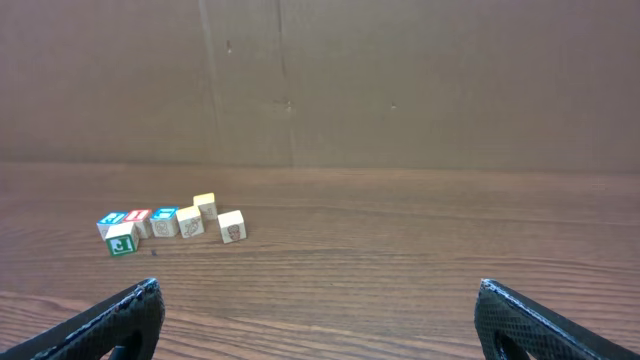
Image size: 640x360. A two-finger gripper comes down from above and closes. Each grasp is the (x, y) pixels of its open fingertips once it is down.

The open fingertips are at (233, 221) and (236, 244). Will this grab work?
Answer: Yes

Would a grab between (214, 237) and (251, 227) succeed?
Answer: Yes

